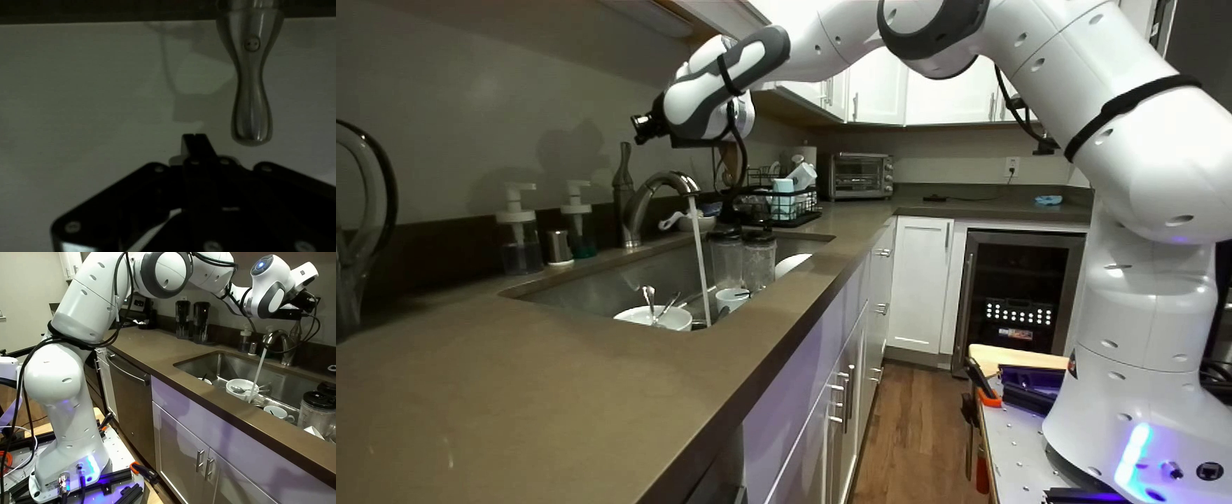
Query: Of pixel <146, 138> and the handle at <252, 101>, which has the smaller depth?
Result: the handle at <252, 101>
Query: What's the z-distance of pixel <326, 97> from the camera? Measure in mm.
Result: 301 millimetres
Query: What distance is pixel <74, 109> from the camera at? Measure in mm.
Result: 330 millimetres
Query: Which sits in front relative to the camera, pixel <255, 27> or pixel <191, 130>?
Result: pixel <255, 27>
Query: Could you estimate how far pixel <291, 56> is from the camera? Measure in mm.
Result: 300 millimetres
